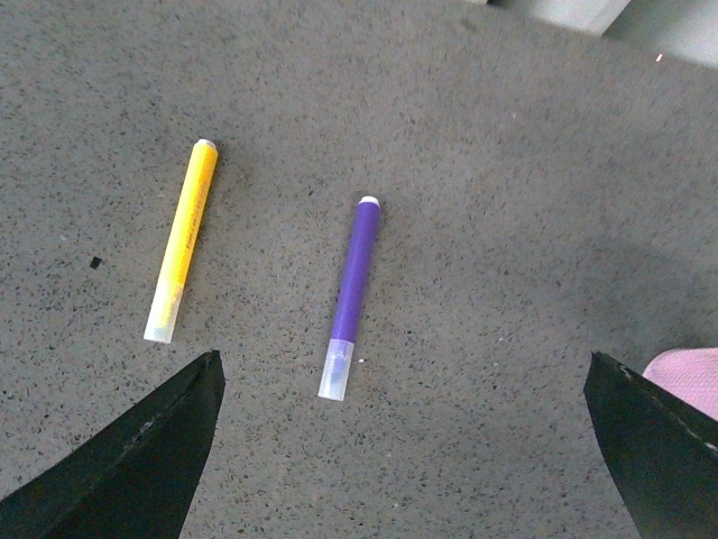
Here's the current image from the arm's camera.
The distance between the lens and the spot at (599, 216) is 0.327m.
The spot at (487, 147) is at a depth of 0.330m.
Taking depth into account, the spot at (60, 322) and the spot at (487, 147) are 0.304m apart.
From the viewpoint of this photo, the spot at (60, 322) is 0.258m away.
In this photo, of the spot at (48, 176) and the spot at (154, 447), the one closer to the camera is the spot at (154, 447).
